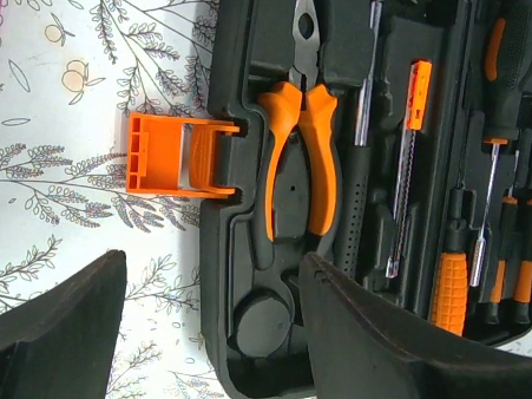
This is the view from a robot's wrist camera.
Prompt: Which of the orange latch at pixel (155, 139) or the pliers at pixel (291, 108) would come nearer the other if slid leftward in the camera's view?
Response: the pliers

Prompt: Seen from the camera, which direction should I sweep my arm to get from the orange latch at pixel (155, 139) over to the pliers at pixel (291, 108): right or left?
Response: right

